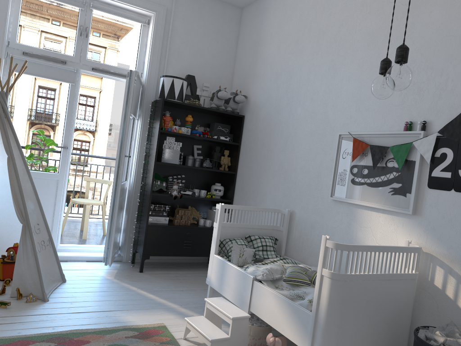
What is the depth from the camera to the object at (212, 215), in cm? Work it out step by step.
Edge pixels: (206, 215), (225, 204)
Real span parallel to the image plane ≈ 23.7 cm
Span in the image = √((225 − 206)² + (215 − 204)²) = 22 px
Focal length ≈ 400 px
Depth = focal length × real span ÷ span in the image = 400 × 23.7 ÷ 22 = 430.9 cm
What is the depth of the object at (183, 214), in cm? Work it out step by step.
Edge pixels: (175, 210), (200, 218)
Real span parallel to the image plane ≈ 28.3 cm
Span in the image = √((200 − 175)² + (218 − 210)²) = 26 px
Depth = focal length × real span ÷ span in the image = 400 × 28.3 ÷ 26 = 435.4 cm
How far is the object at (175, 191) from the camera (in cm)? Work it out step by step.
Edge pixels: (175, 181), (180, 198)
Real span parallel to the image plane ≈ 17.7 cm
Span in the image = √((180 − 175)² + (198 − 181)²) = 18 px
Depth = focal length × real span ÷ span in the image = 400 × 17.7 ÷ 18 = 393.3 cm
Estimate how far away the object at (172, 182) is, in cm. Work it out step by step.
Edge pixels: (166, 183), (184, 183)
Real span parallel to the image plane ≈ 18.9 cm
Span in the image = 184 − 166 = 18 px
Depth = focal length × real span ÷ span in the image = 400 × 18.9 ÷ 18 = 420.0 cm
